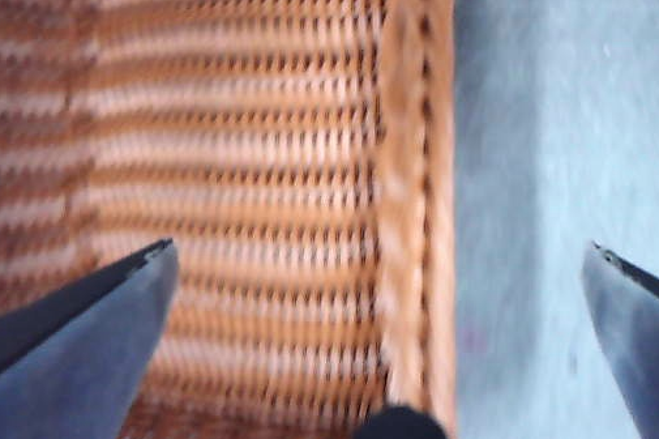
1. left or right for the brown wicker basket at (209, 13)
Left.
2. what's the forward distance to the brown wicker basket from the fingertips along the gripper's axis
12.1 centimetres.
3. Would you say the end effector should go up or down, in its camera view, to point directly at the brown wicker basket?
Up.
